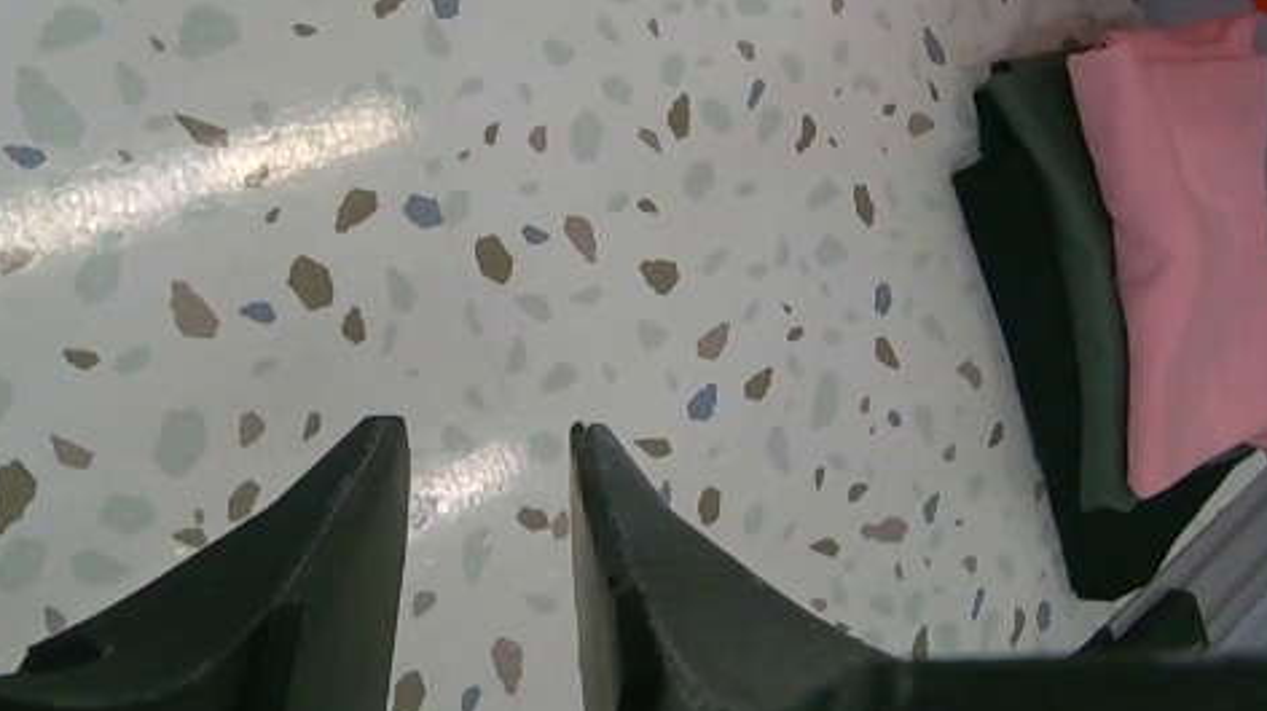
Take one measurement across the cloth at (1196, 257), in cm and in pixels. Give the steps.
True size ~ 21.8 cm
Opposite edges: (1164, 31), (1224, 448)
Size in the image = sqrt((1224 - 1164)**2 + (448 - 31)**2) = 421 px
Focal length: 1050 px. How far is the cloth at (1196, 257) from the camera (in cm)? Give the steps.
Distance from the camera = focal length * true size / size in the image = 1050 * 21.8 / 421 = 54.4 cm
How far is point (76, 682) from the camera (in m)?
0.06
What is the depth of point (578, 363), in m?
0.41
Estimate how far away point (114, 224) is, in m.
0.32
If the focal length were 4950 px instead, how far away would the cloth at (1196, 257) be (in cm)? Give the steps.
Distance from the camera = focal length * true size / size in the image = 4950 * 21.8 / 421 = 256.3 cm
